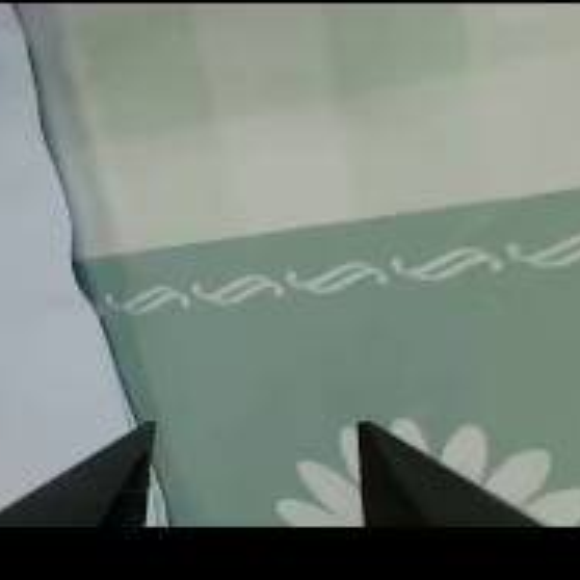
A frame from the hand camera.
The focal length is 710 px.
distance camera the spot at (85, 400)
29.2 centimeters
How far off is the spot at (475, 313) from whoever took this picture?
24.6 centimeters
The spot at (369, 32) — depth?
22.8 centimeters
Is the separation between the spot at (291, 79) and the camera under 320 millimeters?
Yes
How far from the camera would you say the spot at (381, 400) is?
26.2 centimeters
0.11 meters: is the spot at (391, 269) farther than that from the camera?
Yes
